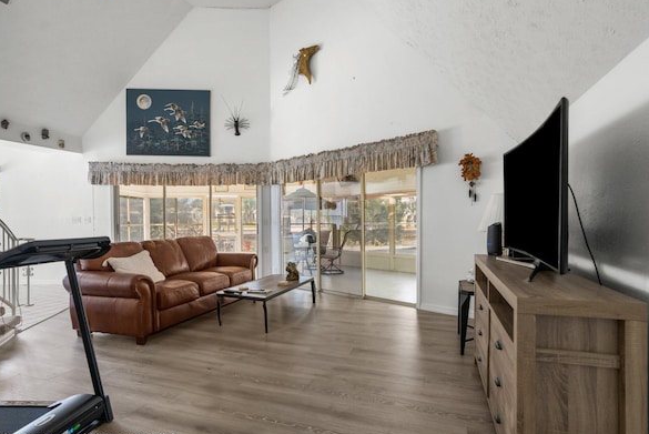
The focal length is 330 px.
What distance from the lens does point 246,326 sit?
3774 millimetres

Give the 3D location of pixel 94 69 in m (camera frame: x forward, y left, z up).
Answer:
(5.79, 3.90, 2.50)

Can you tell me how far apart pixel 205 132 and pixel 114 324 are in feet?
13.5

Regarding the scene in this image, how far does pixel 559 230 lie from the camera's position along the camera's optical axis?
4.64 ft

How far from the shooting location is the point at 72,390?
242 centimetres

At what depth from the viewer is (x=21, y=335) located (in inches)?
142

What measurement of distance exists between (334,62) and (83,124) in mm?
4924

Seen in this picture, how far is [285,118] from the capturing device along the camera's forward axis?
20.1 ft

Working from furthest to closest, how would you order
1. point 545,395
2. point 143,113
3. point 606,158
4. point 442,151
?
point 143,113
point 442,151
point 606,158
point 545,395

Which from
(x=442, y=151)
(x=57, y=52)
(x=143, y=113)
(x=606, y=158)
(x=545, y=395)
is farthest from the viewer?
(x=143, y=113)

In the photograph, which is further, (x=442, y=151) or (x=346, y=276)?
(x=346, y=276)

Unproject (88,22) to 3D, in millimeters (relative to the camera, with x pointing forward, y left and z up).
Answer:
(5109, 3530, 2900)

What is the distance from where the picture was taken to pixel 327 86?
17.9 feet

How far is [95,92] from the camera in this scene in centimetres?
616

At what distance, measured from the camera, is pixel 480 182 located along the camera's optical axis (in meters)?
4.00

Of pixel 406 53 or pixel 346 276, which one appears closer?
pixel 406 53

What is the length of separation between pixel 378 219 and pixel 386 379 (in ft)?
10.1

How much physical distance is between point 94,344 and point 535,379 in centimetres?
373

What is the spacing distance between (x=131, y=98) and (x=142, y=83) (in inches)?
13.6

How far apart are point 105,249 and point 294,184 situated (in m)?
4.23

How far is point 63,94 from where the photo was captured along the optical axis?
18.9 feet

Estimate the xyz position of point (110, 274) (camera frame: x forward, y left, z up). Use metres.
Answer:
(3.47, 2.21, -0.60)

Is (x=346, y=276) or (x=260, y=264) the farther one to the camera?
(x=260, y=264)
